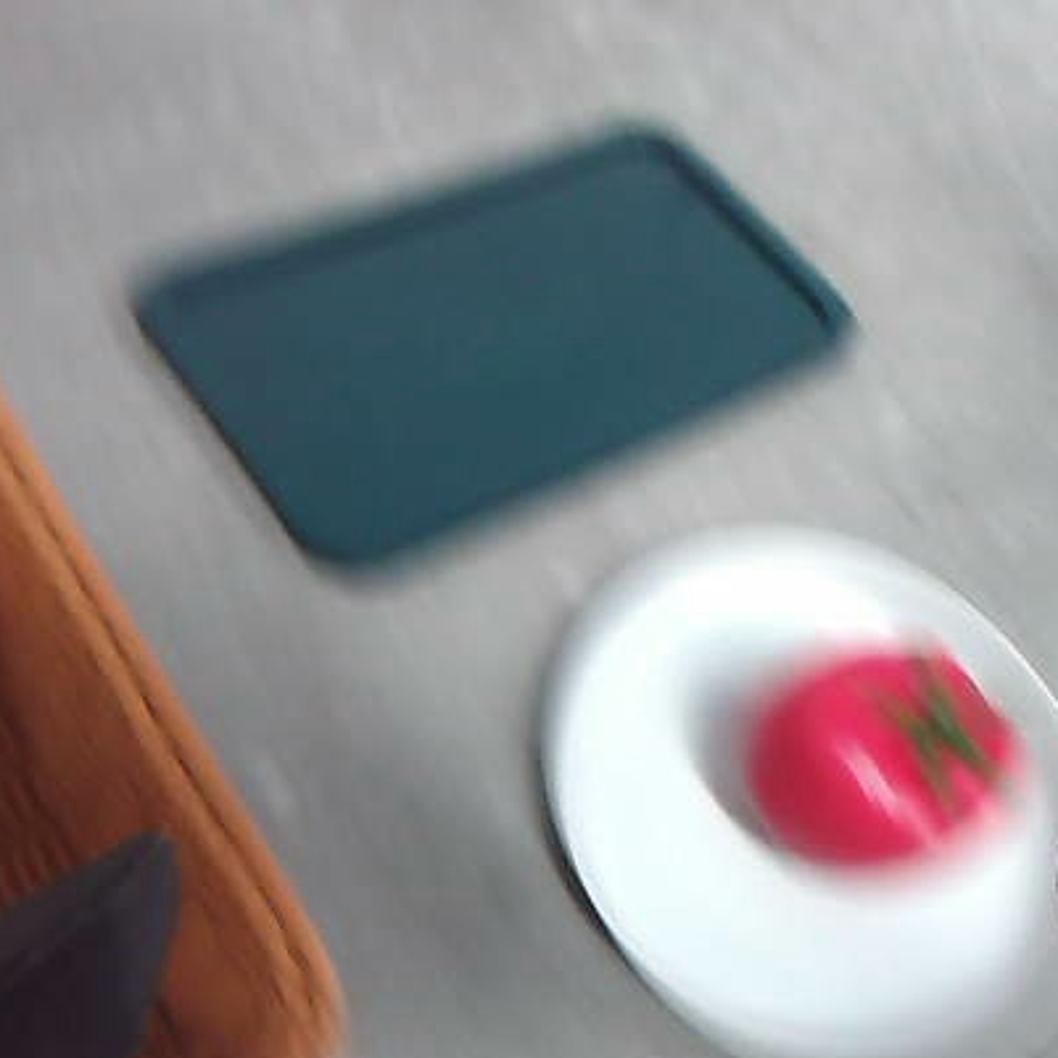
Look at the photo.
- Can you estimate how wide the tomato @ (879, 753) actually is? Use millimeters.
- 77 mm
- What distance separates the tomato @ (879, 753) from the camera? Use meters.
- 0.355 m
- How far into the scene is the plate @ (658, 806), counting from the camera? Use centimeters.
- 39.1 cm
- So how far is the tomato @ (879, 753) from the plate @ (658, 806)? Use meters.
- 0.077 m
